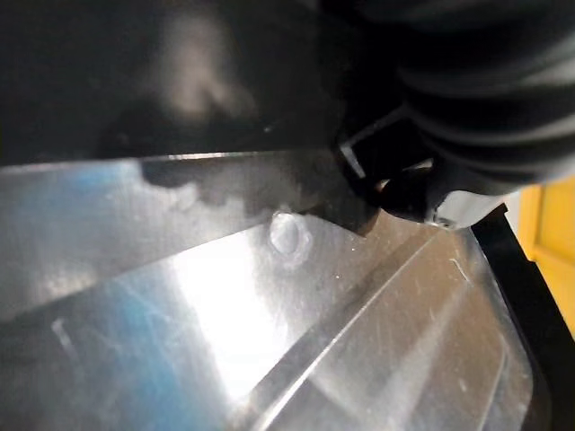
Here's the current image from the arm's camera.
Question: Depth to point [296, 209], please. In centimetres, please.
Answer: Looks like 9.3 centimetres.

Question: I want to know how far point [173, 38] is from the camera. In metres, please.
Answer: 0.046 metres from the camera.

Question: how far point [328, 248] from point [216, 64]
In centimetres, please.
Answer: Looks like 6.5 centimetres.

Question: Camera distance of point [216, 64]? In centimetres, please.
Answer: 5.3 centimetres, roughly.

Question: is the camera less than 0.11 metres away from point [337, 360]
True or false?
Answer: True

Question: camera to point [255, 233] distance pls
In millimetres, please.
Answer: Maybe 82 millimetres.

